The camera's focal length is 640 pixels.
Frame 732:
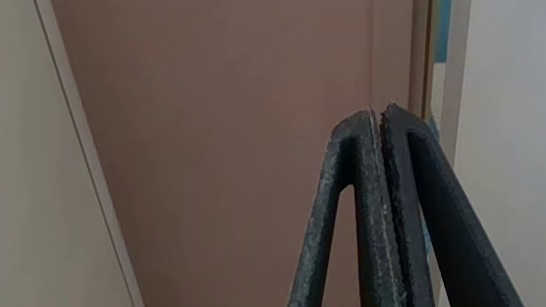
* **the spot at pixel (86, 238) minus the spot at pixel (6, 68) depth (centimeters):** 9
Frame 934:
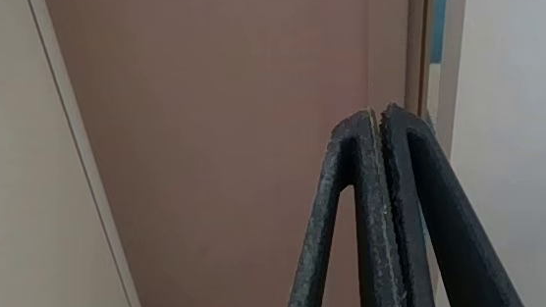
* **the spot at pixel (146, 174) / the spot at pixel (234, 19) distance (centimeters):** 18
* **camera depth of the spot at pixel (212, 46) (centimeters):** 55
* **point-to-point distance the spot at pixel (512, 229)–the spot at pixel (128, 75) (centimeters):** 37
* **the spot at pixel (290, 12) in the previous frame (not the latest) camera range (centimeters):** 54
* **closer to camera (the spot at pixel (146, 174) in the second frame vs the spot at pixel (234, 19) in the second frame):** spot at pixel (234, 19) in the second frame
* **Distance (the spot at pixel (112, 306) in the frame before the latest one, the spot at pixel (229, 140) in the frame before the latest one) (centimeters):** 19
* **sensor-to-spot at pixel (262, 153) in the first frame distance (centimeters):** 62
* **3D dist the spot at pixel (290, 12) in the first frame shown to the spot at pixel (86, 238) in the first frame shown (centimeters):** 24
